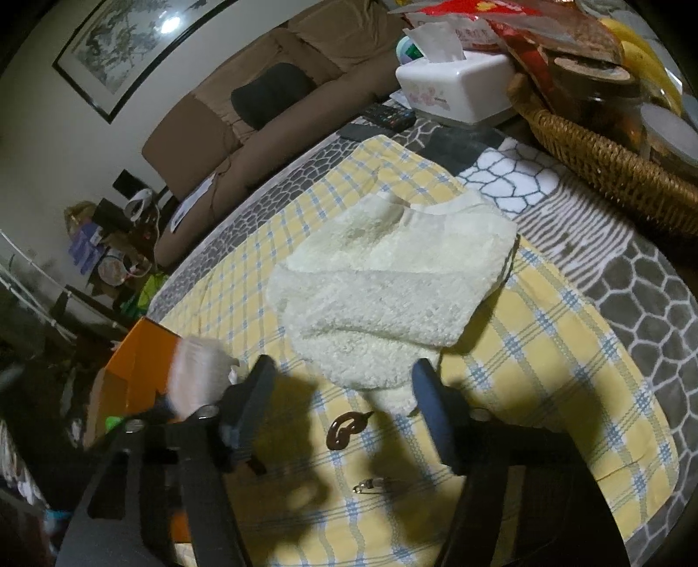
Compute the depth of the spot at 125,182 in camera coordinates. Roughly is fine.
126 cm
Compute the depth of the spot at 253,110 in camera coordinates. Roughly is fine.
102 cm
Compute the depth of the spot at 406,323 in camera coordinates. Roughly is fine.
15 cm
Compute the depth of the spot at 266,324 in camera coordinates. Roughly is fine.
29 cm
